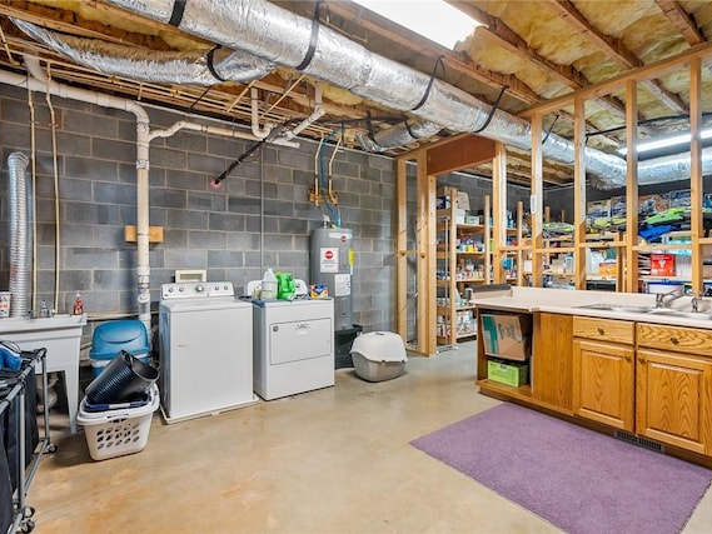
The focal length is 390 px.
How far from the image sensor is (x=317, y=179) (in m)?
4.52

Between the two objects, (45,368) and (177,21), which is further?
(45,368)

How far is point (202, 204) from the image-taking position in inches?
149

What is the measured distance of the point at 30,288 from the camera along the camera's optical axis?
2.98 metres

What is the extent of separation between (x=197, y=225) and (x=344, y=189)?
1834 millimetres

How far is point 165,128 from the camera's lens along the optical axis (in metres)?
3.58

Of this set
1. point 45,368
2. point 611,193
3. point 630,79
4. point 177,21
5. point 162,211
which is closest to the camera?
point 177,21

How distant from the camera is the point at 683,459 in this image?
2.35 meters

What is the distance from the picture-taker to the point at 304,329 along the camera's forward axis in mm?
3493

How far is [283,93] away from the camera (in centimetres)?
323

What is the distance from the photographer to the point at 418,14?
2240 millimetres

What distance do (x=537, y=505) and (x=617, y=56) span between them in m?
3.03

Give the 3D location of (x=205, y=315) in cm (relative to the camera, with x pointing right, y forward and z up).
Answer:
(-118, 301, -38)

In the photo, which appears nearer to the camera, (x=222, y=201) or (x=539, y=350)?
(x=539, y=350)

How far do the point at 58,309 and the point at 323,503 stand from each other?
268 centimetres

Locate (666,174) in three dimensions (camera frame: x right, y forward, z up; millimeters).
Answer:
(4054, 5101, 1212)

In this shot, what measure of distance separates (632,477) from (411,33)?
2.99m

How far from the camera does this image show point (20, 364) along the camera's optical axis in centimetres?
197

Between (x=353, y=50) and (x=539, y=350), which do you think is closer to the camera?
(x=353, y=50)

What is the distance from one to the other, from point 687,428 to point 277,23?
3.29 m

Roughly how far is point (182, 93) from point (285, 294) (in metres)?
1.95

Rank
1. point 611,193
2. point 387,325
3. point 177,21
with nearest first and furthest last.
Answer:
1. point 177,21
2. point 387,325
3. point 611,193

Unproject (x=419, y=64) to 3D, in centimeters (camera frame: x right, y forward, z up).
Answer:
(52, 316, 166)
